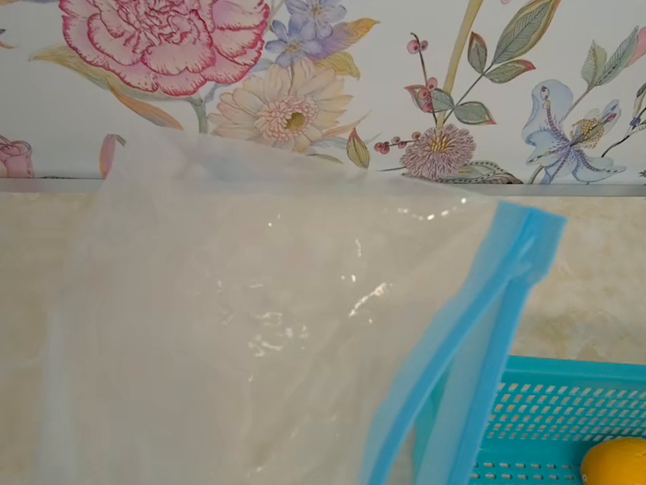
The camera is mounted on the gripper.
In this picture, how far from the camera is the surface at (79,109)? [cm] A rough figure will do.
45 centimetres.
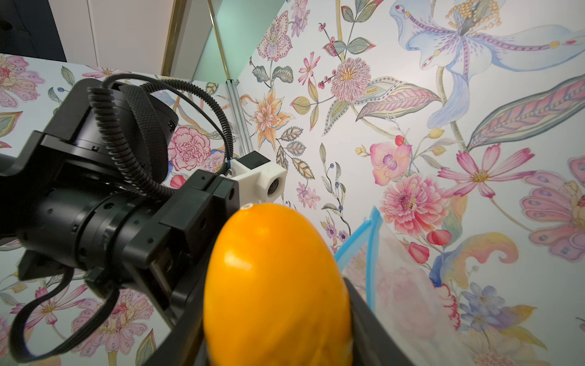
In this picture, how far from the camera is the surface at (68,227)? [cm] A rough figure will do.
12 centimetres.
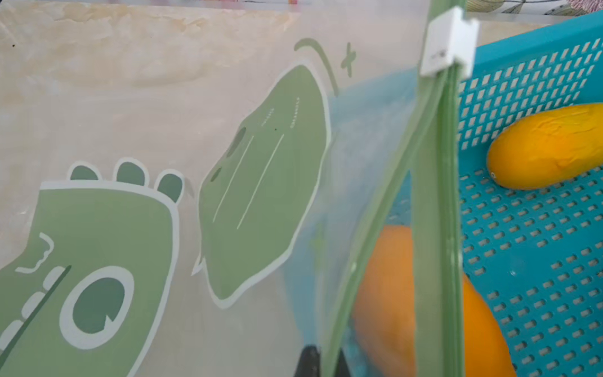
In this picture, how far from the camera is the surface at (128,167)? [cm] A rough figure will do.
34 centimetres.
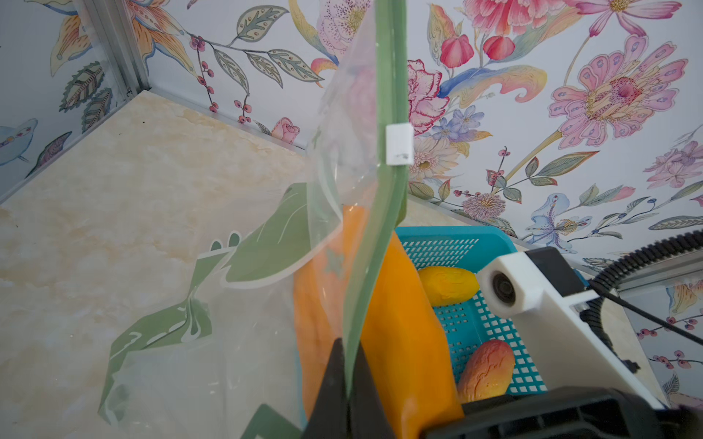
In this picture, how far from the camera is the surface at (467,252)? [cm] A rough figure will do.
41 centimetres.
